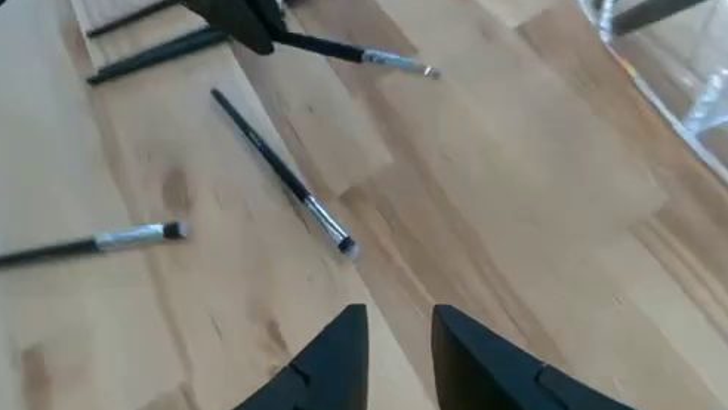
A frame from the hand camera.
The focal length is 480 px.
Measured left/right from the fingertips, the silver ferrule seen at (323, 216) sits 0.03 m left.
In this image, the depth of the silver ferrule seen at (323, 216) is roughly 0.23 m.
